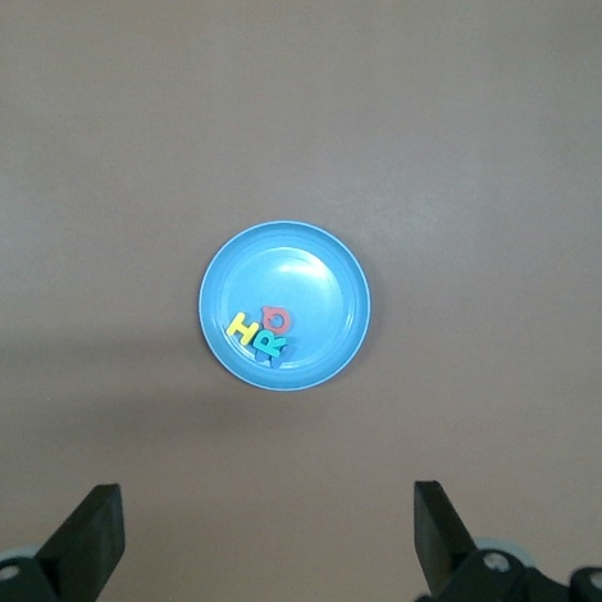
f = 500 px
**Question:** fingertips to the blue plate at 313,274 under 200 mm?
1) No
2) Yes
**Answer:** 1

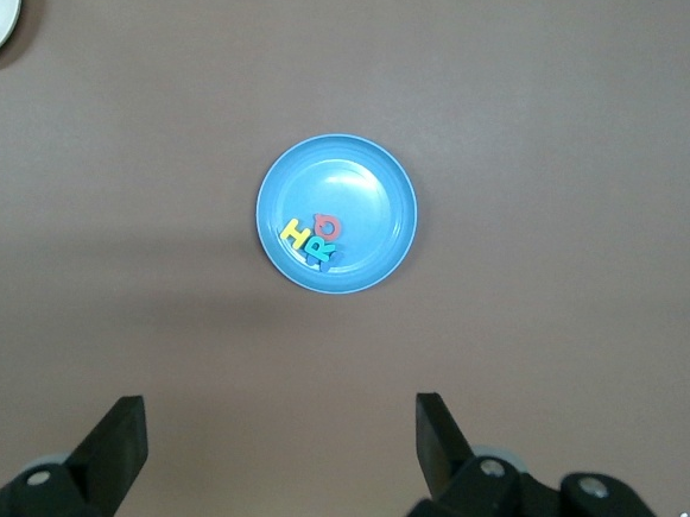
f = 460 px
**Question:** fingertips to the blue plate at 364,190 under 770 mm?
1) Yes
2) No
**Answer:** 1

